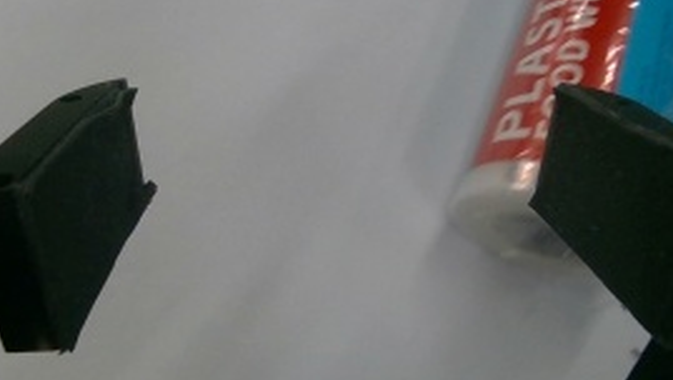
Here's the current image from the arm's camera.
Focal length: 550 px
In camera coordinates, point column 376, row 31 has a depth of 21.3 cm.
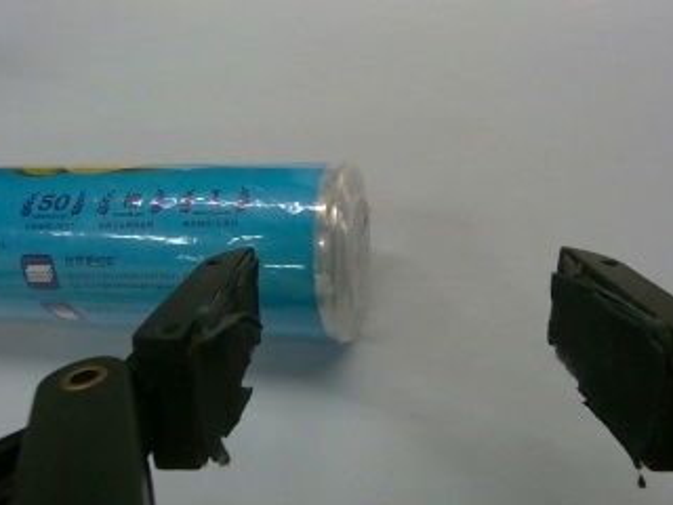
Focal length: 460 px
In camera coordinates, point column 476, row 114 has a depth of 22.8 cm.
